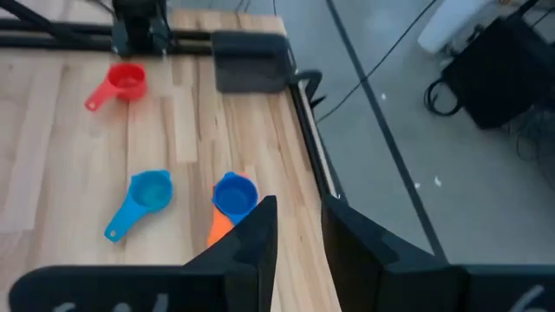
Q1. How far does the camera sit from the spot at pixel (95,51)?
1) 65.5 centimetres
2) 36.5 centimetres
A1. 1

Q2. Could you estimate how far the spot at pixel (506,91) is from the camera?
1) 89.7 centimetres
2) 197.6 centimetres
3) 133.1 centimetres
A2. 2

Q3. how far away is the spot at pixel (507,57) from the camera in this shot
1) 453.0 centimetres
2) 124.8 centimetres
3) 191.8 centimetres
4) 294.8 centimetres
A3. 3

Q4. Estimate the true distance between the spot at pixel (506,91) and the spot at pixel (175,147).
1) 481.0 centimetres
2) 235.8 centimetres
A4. 2

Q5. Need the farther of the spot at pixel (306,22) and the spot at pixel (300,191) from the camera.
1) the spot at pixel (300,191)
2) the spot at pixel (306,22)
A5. 2

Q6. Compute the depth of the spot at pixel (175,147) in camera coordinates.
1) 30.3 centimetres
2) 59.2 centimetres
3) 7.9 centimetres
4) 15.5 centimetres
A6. 2

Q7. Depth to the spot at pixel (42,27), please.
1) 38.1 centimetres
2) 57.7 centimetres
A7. 2

